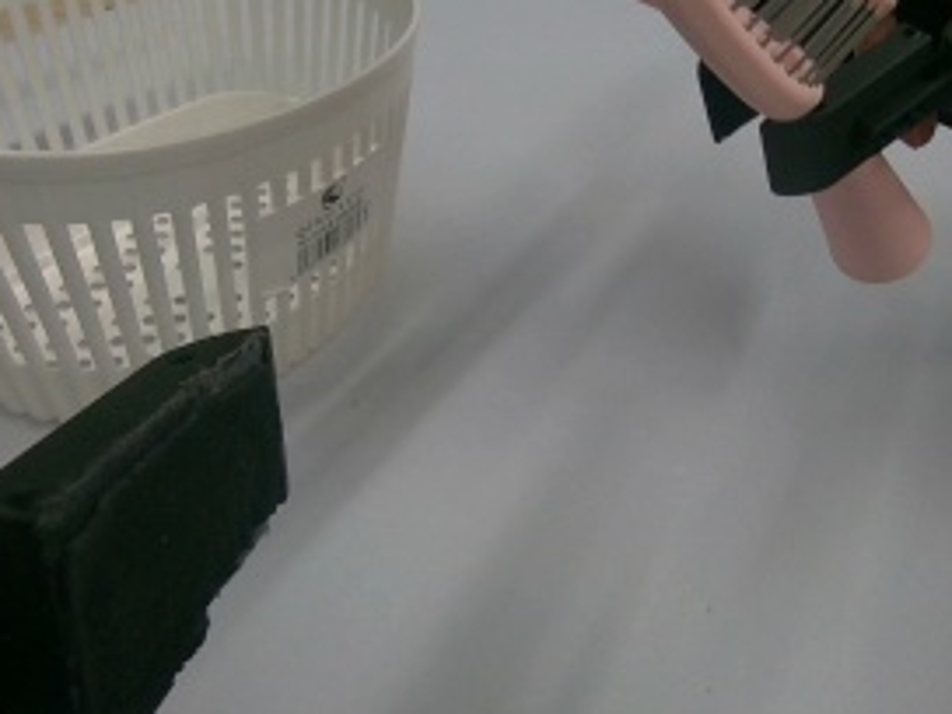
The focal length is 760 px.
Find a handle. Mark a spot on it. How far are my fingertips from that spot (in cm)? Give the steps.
Where the fingertips would meet: pixel (649, 355), depth ≈ 11.4 cm
Handle: pixel (876, 225), depth ≈ 21.5 cm
Ahead = object depth - fingertip depth = 21.5 - 11.4 = 10.1 cm
Right of the fingertips ≈ 7.3 cm
Down from the fingertips ≈ -3.0 cm
Distance = sqrt(ahead^2 + right^2 + down^2) = sqrt(10.1^2 + 7.3^2 + (-3.0)^2) = 12.8 cm
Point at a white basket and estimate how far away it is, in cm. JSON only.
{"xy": [127, 68], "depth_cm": 25.9}
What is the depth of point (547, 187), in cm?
35.8
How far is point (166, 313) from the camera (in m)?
0.19
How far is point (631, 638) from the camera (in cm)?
21.3
